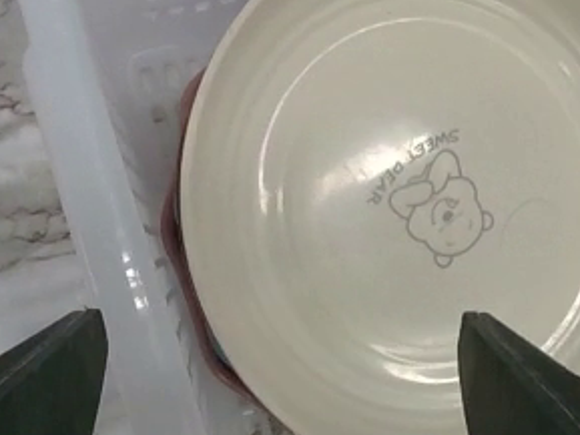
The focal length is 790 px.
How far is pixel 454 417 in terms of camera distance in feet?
0.926

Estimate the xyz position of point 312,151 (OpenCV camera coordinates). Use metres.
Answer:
(0.008, -0.023, 0.276)

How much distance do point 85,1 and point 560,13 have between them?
18.4 centimetres

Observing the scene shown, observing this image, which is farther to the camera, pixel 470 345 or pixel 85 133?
pixel 85 133

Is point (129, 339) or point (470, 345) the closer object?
point (470, 345)

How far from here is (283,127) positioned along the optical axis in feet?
0.890

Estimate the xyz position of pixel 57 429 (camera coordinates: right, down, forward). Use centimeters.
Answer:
(-3.7, 3.4, 12.6)

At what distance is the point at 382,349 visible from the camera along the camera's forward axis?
11.05 inches

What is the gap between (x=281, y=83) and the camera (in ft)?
0.886

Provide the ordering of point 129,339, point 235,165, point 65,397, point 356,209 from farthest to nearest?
1. point 356,209
2. point 235,165
3. point 129,339
4. point 65,397

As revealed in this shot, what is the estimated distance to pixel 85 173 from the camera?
0.197m

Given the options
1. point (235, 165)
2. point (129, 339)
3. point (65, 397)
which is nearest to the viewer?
point (65, 397)

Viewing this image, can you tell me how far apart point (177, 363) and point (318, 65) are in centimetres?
12.4

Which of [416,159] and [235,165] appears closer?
[235,165]

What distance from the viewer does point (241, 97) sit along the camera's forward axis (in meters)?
0.261

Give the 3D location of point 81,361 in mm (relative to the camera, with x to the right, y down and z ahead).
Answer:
(-37, 26, 139)

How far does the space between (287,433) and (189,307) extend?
0.080 m

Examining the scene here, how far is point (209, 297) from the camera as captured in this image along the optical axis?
0.243 meters

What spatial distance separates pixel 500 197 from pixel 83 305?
0.163 metres

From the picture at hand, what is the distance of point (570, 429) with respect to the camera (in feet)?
0.291

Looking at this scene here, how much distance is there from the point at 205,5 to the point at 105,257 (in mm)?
134

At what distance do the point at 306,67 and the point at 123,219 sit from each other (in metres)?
0.103

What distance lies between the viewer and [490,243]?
297 millimetres
